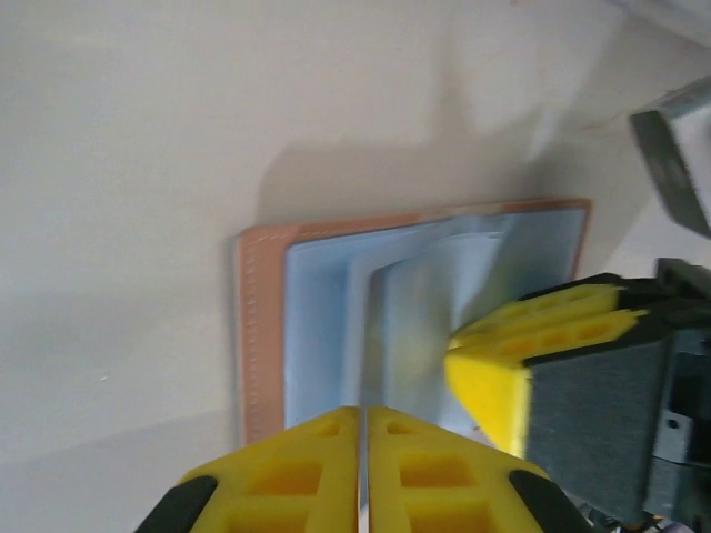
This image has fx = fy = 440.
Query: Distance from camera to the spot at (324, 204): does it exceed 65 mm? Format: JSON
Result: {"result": true}
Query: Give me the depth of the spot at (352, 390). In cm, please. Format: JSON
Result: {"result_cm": 14.6}
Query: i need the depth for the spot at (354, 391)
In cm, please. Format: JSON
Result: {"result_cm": 14.7}
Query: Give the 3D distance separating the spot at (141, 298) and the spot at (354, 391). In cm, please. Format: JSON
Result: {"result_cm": 7.4}
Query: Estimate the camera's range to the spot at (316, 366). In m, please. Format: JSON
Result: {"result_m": 0.136}
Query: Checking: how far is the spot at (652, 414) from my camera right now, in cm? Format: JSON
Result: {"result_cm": 12.0}
